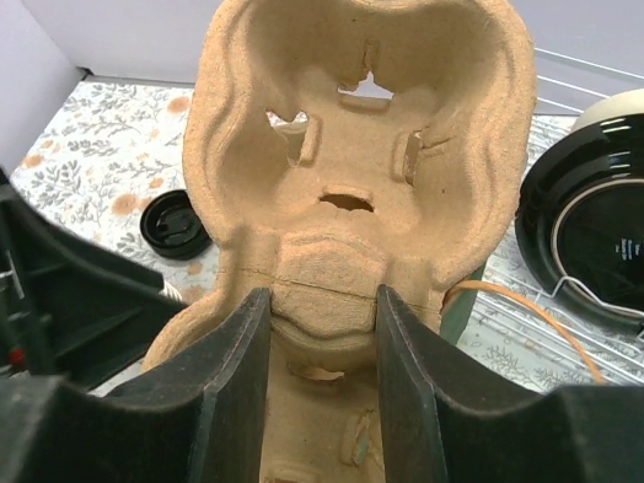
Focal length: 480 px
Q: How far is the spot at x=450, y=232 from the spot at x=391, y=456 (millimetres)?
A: 73 mm
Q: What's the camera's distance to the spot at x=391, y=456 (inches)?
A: 4.1 in
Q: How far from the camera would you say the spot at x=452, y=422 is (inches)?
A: 2.1 in
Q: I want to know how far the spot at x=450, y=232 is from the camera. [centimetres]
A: 15.2 cm
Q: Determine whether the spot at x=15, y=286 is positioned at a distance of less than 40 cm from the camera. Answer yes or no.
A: yes
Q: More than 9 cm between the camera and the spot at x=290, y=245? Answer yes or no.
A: yes
